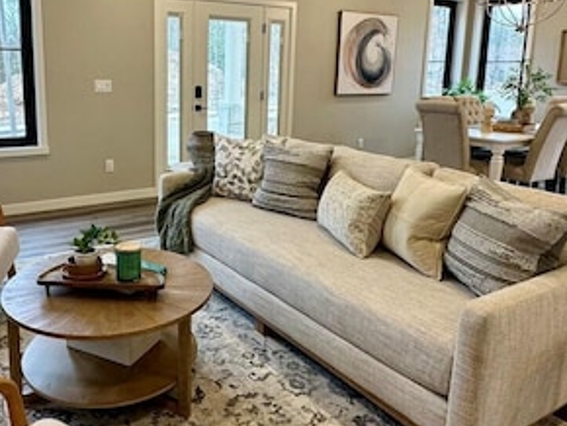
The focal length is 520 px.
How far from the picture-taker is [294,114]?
241 inches

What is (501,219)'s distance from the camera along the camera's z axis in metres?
2.08

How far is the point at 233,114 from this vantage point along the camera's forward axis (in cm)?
561

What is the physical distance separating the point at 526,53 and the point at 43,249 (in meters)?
6.45

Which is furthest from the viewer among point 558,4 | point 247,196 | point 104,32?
point 558,4

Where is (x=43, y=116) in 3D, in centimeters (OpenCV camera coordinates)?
(-213, -86, 422)

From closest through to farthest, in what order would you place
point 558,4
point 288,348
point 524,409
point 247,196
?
point 524,409 < point 288,348 < point 247,196 < point 558,4

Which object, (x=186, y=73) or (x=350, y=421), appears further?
(x=186, y=73)

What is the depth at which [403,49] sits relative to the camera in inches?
276

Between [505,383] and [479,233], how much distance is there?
56 cm

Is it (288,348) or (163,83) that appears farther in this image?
(163,83)

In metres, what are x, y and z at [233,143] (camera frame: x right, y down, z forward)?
(-0.35, -0.46, 3.32)

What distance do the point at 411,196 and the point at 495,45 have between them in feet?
20.2

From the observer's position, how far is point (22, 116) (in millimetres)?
4194

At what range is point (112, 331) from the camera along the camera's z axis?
176 centimetres

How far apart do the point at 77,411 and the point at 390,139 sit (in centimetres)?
604

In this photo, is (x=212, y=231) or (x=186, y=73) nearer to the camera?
(x=212, y=231)

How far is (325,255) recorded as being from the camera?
2.48 meters

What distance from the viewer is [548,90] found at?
657 centimetres

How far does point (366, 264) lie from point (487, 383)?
752mm

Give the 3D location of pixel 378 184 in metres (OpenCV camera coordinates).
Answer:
(0.45, -0.16, 2.73)

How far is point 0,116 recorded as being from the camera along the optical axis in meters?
4.08

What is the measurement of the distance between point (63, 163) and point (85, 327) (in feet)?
10.2
